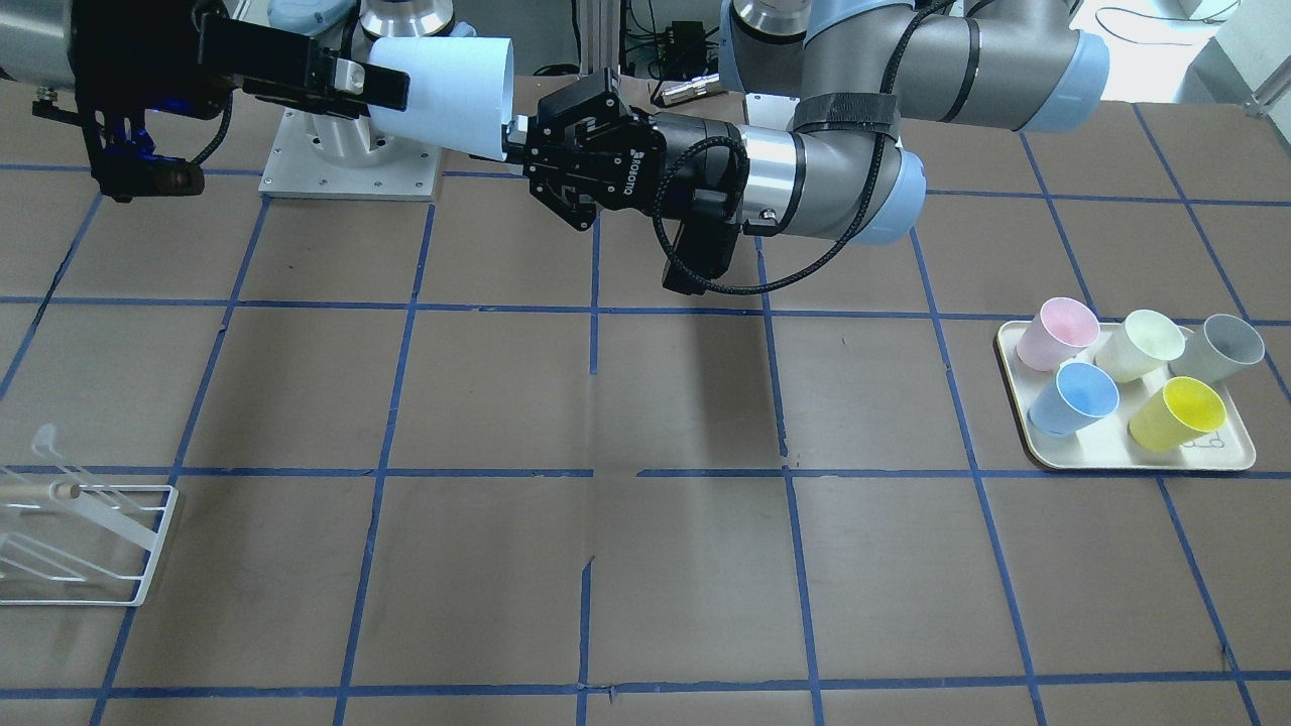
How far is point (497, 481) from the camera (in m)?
0.838
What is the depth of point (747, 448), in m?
0.873
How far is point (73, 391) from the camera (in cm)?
87.0
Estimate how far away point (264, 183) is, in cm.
104.2
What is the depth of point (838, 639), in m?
0.768
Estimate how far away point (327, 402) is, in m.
0.877
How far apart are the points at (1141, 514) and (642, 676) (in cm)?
63.9
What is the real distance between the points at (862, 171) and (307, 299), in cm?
75.9
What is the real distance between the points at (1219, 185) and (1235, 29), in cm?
189.8
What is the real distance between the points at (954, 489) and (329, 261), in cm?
88.5
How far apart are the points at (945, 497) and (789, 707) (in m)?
0.317
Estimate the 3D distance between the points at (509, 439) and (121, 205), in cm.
69.4
